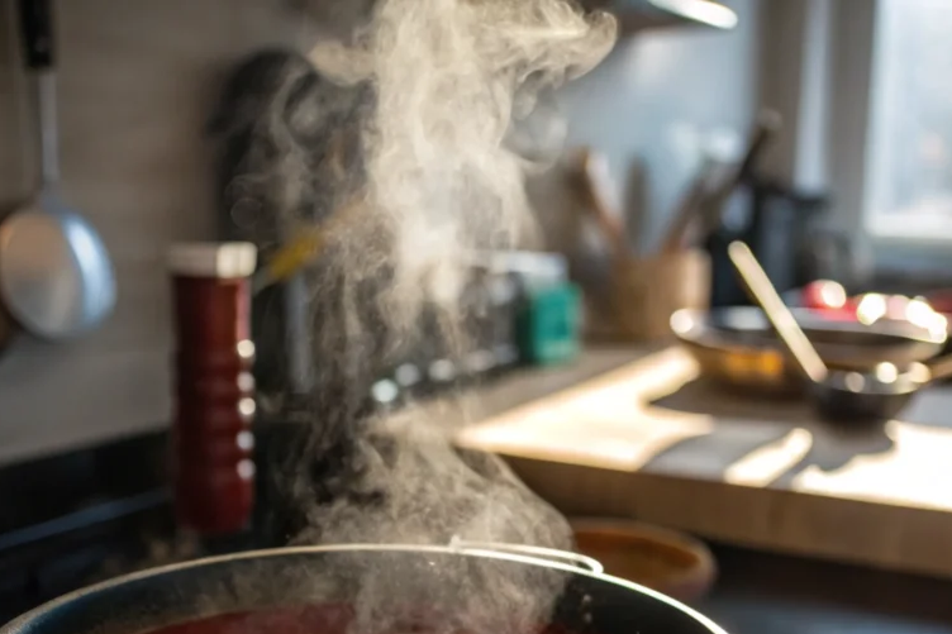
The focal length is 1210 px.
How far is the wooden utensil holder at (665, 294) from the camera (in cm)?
268.6
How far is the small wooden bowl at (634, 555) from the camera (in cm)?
126.9
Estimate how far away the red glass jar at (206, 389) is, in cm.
127.7
